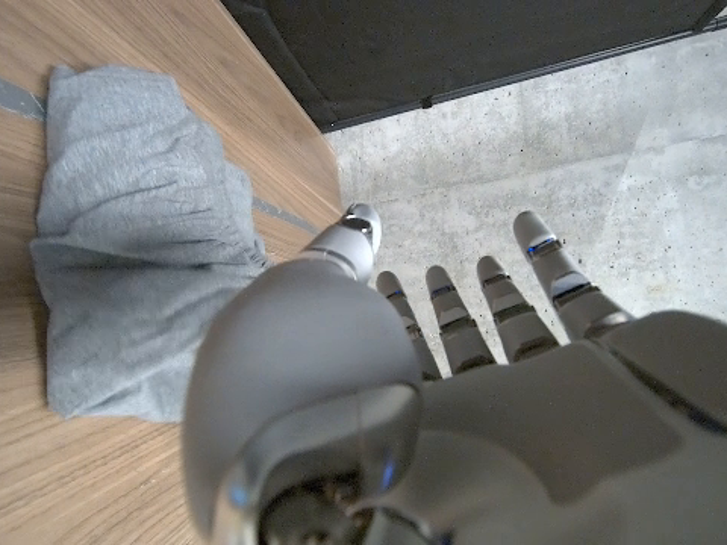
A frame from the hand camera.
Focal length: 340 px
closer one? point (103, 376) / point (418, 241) Point (103, 376) is nearer.
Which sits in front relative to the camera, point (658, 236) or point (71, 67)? It's point (71, 67).
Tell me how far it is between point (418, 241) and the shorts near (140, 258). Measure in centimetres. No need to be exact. My estimate is 71 centimetres.
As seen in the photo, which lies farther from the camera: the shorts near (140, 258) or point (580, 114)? The farther one is point (580, 114).
